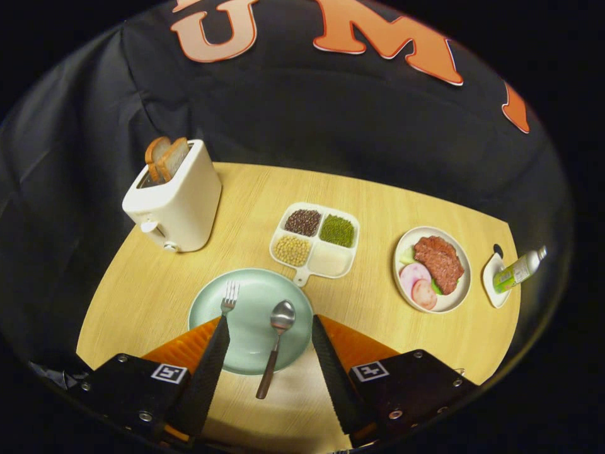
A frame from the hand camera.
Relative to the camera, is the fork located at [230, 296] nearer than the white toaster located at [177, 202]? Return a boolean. false
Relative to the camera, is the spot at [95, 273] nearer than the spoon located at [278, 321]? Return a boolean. false
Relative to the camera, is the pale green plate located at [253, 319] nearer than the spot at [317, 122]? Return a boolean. true
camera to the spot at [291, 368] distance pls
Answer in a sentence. Along the camera's viewing axis, the spot at [291, 368] is 25.4 cm out.
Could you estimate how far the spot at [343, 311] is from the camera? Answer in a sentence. The spot at [343, 311] is at a depth of 32.4 cm.
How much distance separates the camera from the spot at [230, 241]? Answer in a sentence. Seen from the camera, the spot at [230, 241] lies at a depth of 41.7 cm.
